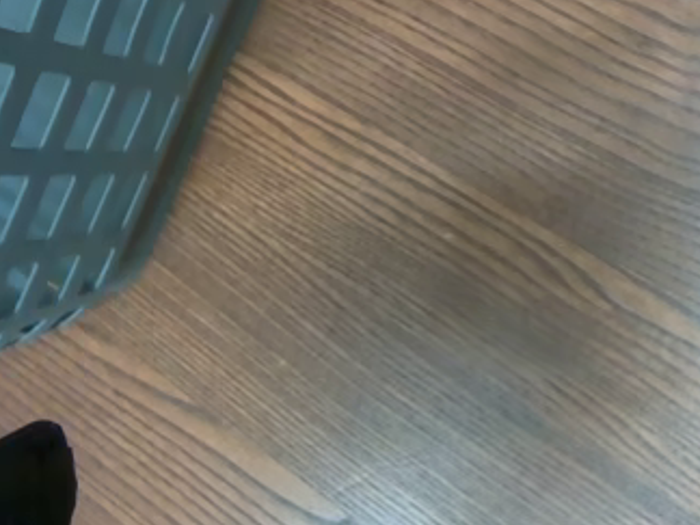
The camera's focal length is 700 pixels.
Which of these two is further from the camera: pixel column 42, row 132, pixel column 549, row 234? Answer in JSON.
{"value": "pixel column 549, row 234"}
Which of these two is further from the camera: pixel column 679, row 76, pixel column 411, row 93? Answer in JSON.
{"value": "pixel column 411, row 93"}
I'd like the distance from the camera to pixel column 696, row 402. (Unit: cm) Answer in JSON.
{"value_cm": 27.2}
